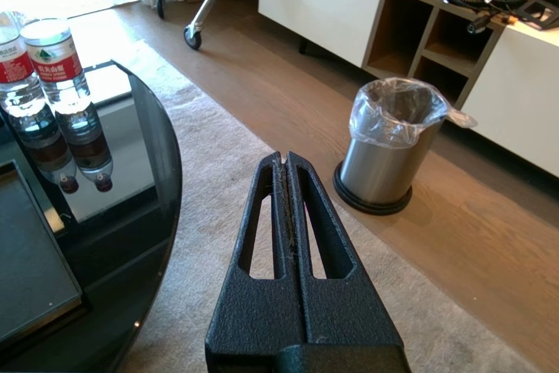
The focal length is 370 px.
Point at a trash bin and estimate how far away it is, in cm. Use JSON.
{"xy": [388, 146], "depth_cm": 82.2}
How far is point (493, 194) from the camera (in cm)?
110.2
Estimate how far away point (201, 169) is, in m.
1.13
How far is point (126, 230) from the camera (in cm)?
44.4
